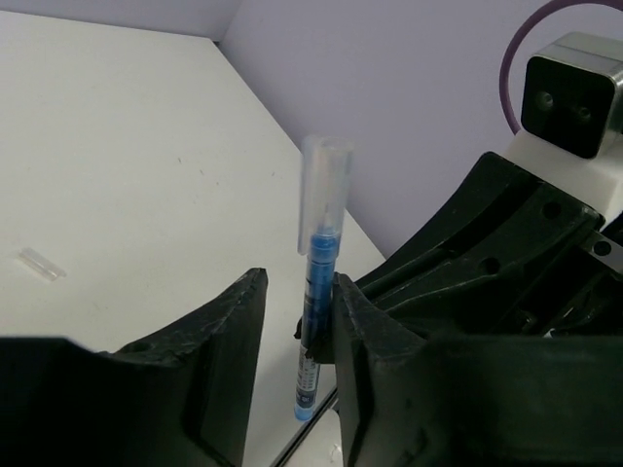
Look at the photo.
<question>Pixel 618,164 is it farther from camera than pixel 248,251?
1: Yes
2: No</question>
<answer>2</answer>
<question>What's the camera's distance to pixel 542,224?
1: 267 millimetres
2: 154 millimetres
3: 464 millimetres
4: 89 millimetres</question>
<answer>2</answer>
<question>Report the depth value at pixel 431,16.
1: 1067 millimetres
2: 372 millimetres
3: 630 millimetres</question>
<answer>3</answer>
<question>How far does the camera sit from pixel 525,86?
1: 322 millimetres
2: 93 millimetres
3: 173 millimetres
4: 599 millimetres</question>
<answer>3</answer>
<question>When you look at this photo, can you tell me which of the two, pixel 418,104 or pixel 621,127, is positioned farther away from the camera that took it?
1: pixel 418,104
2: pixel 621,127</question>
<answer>1</answer>
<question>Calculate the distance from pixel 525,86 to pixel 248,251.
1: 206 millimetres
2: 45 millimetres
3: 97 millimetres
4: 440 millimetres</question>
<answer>4</answer>
